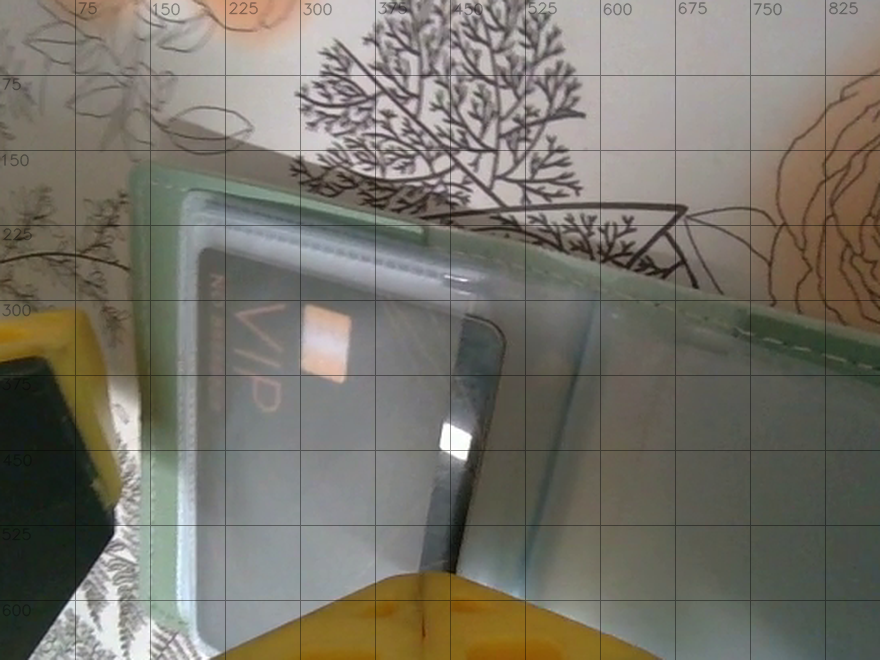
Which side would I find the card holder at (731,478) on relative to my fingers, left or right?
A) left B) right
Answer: B
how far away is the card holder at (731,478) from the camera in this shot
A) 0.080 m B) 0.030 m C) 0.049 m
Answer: A
